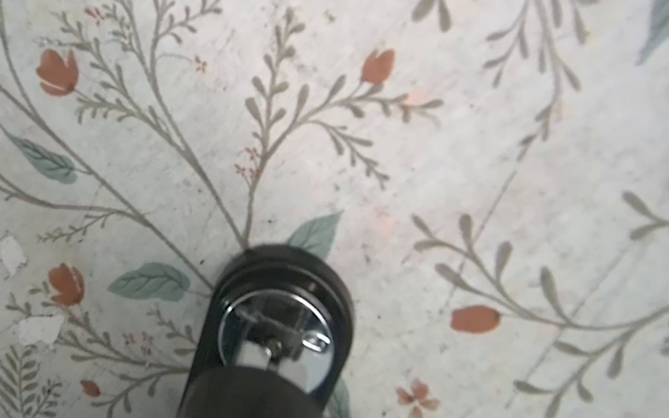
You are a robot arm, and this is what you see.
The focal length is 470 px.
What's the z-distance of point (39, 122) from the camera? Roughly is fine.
roughly 4 inches

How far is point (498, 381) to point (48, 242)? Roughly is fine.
roughly 5 inches

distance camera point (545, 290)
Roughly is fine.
roughly 5 inches

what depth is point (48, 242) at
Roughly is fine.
roughly 5 inches

